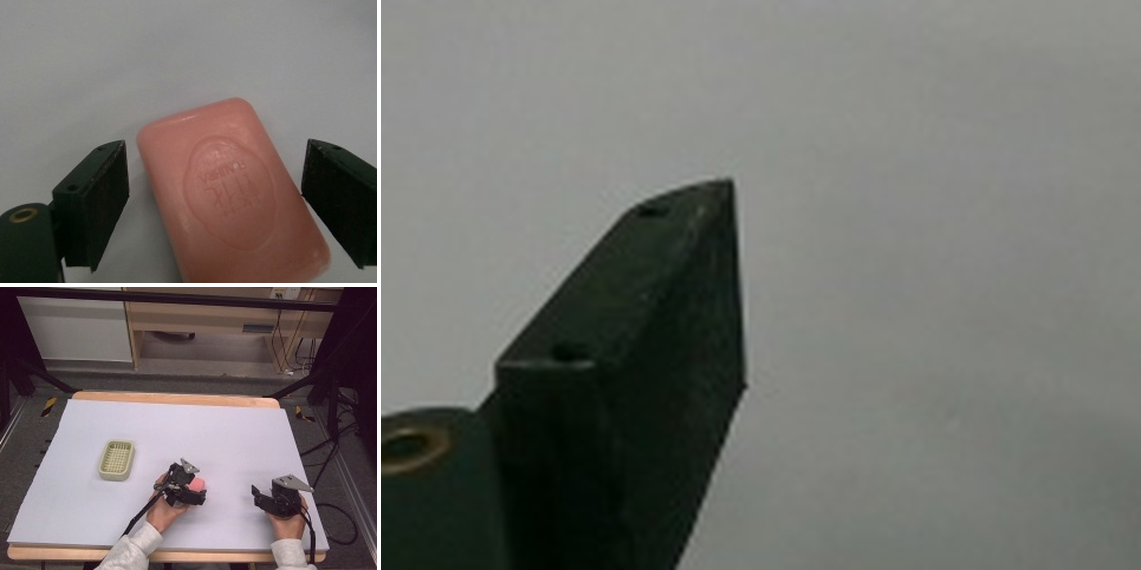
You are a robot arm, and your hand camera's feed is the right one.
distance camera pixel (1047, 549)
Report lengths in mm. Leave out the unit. 120
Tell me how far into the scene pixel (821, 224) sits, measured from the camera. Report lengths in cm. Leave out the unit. 15.0
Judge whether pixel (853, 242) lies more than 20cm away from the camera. no
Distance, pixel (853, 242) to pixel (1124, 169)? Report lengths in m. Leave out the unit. 0.044
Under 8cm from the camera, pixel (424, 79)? no
